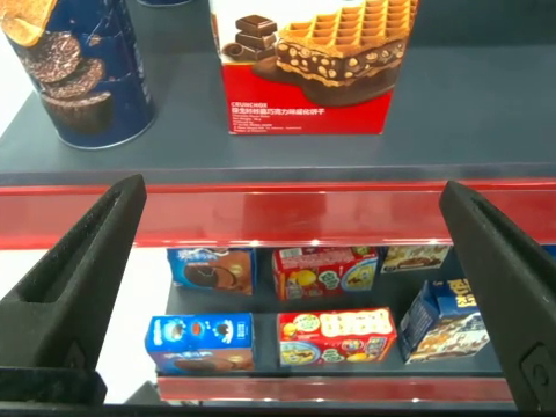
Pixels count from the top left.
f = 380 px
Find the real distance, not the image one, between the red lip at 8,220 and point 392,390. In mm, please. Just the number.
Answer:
499
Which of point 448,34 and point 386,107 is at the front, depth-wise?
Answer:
point 386,107
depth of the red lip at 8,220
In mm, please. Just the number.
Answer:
212
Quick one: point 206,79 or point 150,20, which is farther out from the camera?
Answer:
point 150,20
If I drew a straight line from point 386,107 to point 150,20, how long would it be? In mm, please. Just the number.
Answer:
228
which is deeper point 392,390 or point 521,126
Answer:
point 392,390
